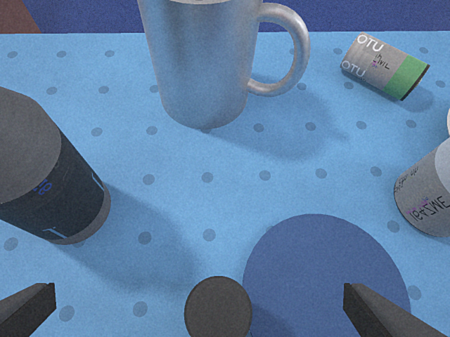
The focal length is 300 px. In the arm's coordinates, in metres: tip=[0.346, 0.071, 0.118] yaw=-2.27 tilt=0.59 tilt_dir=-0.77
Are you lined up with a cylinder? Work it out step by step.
Cylinder: pixel (218, 309)
Where the gripper would land: (202, 300)
Offset right in the image ≈ 0.007 m
Offset up in the image ≈ -0.003 m
Image right, in the arm's axes = (cos(yaw), sin(yaw)) = (cos(-2.27), sin(-2.27)) = (-0.644, -0.765)
Image up, in the arm's axes = (-sin(yaw), cos(yaw)) = (0.765, -0.644)
Move = offset right * image right + offset up * image up = 0.007 * (-0.644, -0.765) + (-0.003) * (0.765, -0.644) = (-0.007, -0.003) m
New position = tip + move = (0.346, 0.071) + (-0.007, -0.003) = (0.339, 0.068) m
Distance to move = sqrt((-0.007)^2 + (-0.003)^2) = 0.008 m
Lined up (within 0.02 m)? 0.008 < 0.02, so yes
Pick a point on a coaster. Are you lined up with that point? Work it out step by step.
Coaster: pixel (315, 276)
Where the gripper would land: (202, 300)
Offset right in the image ≈ 0.068 m
Offset up in the image ≈ 0.017 m
Image right, in the arm's axes = (cos(yaw), sin(yaw)) = (cos(-2.27), sin(-2.27)) = (-0.644, -0.765)
Image up, in the arm's axes = (-sin(yaw), cos(yaw)) = (0.765, -0.644)
Move = offset right * image right + offset up * image up = 0.068 * (-0.644, -0.765) + 0.017 * (0.765, -0.644) = (-0.031, -0.063) m
New position = tip + move = (0.346, 0.071) + (-0.031, -0.063) = (0.315, 0.008) m
Distance to move = sqrt((-0.031)^2 + (-0.063)^2) = 0.070 m
Lined up (within 0.02 m)? 0.070 >= 0.02, so no
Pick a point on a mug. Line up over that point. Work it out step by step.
Mug: pixel (215, 55)
Where the gripper would land: (202, 300)
Offset right in the image ≈ 0.003 m
Offset up in the image ≈ 0.130 m
Image right, in the arm's axes = (cos(yaw), sin(yaw)) = (cos(-2.27), sin(-2.27)) = (-0.644, -0.765)
Image up, in the arm's axes = (-sin(yaw), cos(yaw)) = (0.765, -0.644)
Move = offset right * image right + offset up * image up = 0.003 * (-0.644, -0.765) + 0.130 * (0.765, -0.644) = (0.098, -0.086) m
New position = tip + move = (0.346, 0.071) + (0.098, -0.086) = (0.444, -0.015) m
Distance to move = sqrt(0.098^2 + (-0.086)^2) = 0.130 m
Lined up to begin with (within 0.02 m)? 0.130 >= 0.02, so no
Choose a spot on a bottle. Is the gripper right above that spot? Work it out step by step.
Bottle: pixel (46, 176)
Where the gripper would land: (202, 300)
Offset right in the image ≈ -0.071 m
Offset up in the image ≈ 0.049 m
Image right, in the arm's axes = (cos(yaw), sin(yaw)) = (cos(-2.27), sin(-2.27)) = (-0.644, -0.765)
Image up, in the arm's axes = (-sin(yaw), cos(yaw)) = (0.765, -0.644)
Move = offset right * image right + offset up * image up = -0.071 * (-0.644, -0.765) + 0.049 * (0.765, -0.644) = (0.083, 0.023) m
New position = tip + move = (0.346, 0.071) + (0.083, 0.023) = (0.429, 0.094) m
Distance to move = sqrt(0.083^2 + 0.023^2) = 0.086 m
Lined up (within 0.02 m)? 0.086 >= 0.02, so no
